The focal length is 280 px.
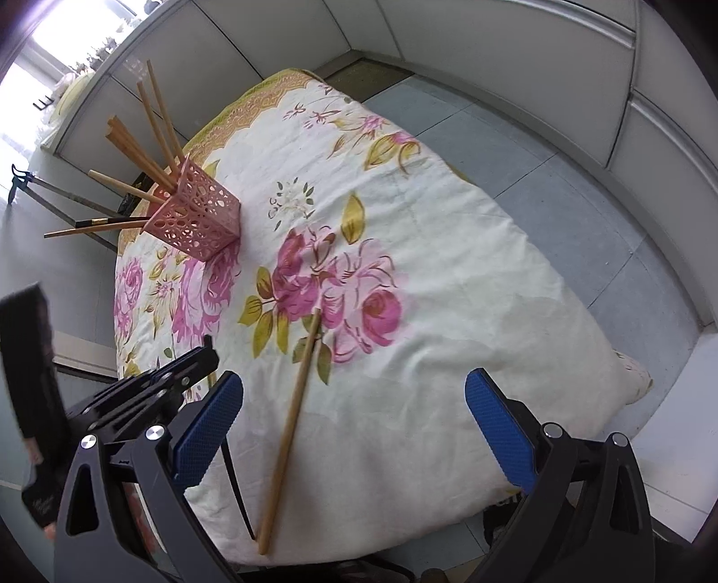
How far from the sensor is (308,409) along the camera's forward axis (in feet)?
0.641

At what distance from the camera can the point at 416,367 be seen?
17.6 cm

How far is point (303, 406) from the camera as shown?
7.81 inches

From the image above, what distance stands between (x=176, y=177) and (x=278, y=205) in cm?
12.2

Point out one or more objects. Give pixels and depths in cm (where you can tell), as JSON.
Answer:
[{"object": "floral cloth", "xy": [450, 269], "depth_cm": 18.8}, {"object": "grey tiled floor", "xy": [562, 188], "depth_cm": 46.5}, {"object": "tripod leg", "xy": [62, 193]}]

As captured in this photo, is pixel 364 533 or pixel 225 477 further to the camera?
pixel 225 477

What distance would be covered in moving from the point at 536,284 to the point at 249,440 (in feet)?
0.849

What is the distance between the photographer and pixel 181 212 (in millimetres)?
236

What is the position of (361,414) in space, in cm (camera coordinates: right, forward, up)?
(0.2, 17.9, -8.5)

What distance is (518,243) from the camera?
172 mm

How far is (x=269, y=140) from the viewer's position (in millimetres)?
355

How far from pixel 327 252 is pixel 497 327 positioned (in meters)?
0.149

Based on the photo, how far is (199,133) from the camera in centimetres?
49.0

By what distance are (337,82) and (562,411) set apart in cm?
127.6

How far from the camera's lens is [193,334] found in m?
0.280

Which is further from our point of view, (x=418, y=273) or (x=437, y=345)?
(x=418, y=273)

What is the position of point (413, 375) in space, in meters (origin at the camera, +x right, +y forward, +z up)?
(0.036, 0.175, -0.055)

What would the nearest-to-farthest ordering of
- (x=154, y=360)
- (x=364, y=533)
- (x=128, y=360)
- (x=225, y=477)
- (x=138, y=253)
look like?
(x=364, y=533)
(x=225, y=477)
(x=154, y=360)
(x=128, y=360)
(x=138, y=253)
